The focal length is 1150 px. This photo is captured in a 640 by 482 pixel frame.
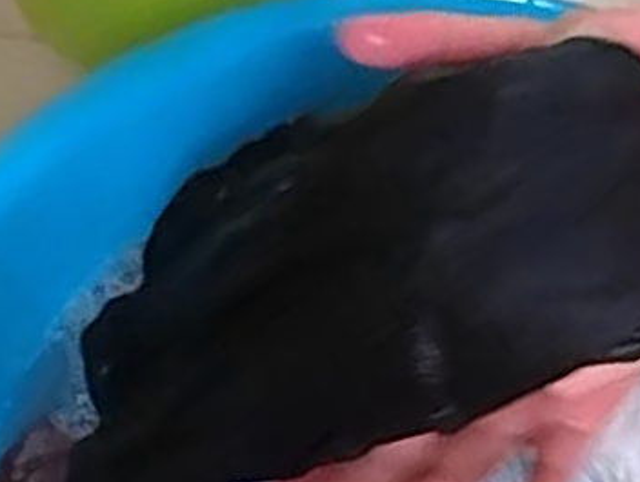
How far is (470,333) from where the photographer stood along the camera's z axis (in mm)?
280

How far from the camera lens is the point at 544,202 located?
0.888 feet

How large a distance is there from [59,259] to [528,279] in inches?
13.50

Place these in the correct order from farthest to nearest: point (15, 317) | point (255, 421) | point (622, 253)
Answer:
point (15, 317)
point (255, 421)
point (622, 253)

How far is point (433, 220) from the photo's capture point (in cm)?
27.6

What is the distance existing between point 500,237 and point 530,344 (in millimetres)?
28

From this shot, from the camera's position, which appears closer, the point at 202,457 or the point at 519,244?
the point at 519,244

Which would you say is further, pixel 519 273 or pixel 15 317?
pixel 15 317

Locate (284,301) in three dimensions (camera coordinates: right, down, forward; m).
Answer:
(-0.010, 0.017, 0.315)

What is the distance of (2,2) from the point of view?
32.40 inches

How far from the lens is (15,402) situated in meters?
0.567

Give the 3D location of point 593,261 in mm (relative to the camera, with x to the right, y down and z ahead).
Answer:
(64, 5, 270)

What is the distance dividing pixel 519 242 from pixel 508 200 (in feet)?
0.033

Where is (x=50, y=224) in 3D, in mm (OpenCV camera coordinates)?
(-128, -8, 547)

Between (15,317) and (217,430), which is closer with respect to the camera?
(217,430)

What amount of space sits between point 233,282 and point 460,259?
8.6 cm

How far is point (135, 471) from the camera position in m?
0.371

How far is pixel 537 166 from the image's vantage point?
0.274 meters

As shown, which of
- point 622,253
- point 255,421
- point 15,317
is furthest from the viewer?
point 15,317

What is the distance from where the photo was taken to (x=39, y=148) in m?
0.535

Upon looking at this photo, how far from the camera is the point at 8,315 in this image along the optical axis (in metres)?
0.551

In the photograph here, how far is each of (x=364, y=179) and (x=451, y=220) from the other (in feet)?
0.104

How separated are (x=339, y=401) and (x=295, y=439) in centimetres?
2.8
